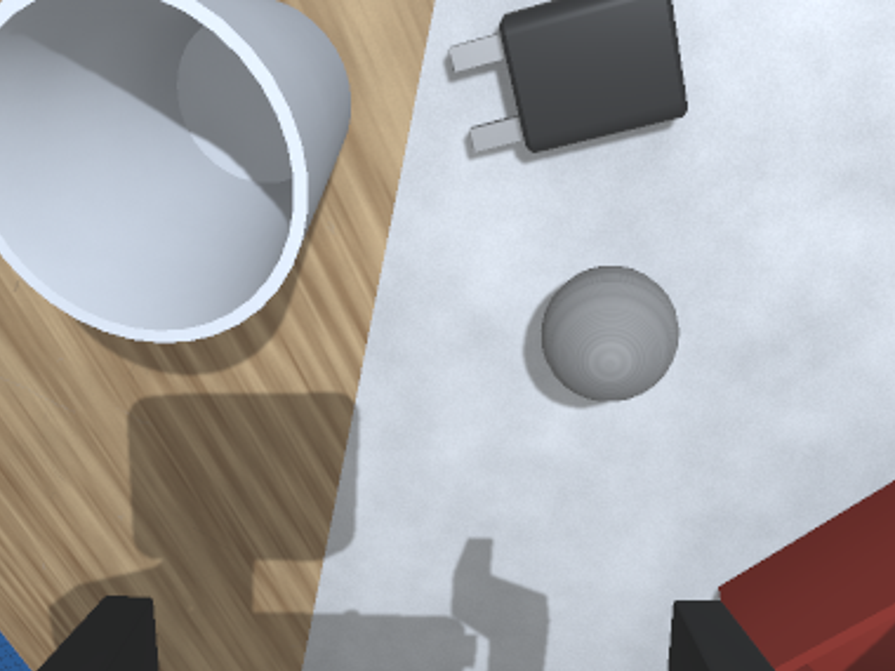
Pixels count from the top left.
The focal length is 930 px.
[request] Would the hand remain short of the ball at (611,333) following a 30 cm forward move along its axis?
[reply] No.
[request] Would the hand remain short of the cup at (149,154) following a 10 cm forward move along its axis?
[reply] Yes.
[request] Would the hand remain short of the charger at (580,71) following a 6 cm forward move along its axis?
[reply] Yes.
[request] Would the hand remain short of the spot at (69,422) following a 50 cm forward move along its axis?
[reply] No.
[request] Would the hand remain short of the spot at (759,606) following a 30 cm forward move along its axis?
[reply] No.
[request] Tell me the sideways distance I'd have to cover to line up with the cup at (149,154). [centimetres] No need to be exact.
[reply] I'd say 8 cm to the left.
